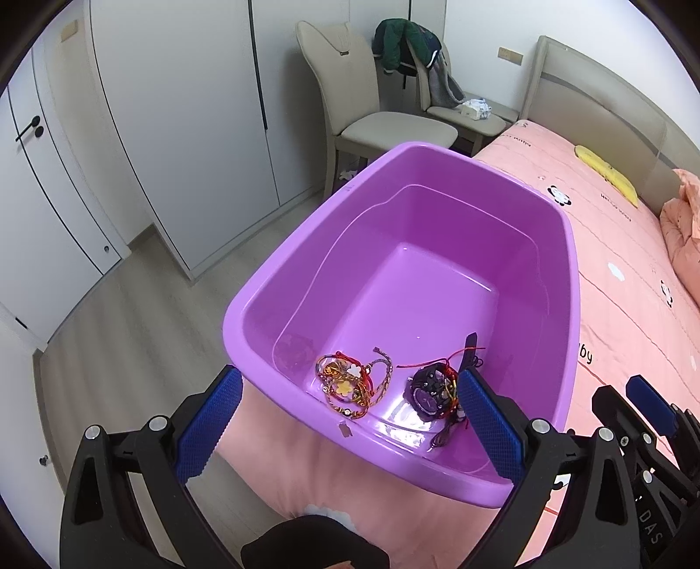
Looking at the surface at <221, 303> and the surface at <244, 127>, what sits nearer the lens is the surface at <244, 127>.
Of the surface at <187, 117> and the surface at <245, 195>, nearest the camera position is the surface at <187, 117>.
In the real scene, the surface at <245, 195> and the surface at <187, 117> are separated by 43.6 centimeters, point to point.
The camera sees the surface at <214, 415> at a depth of 8.1 centimeters.
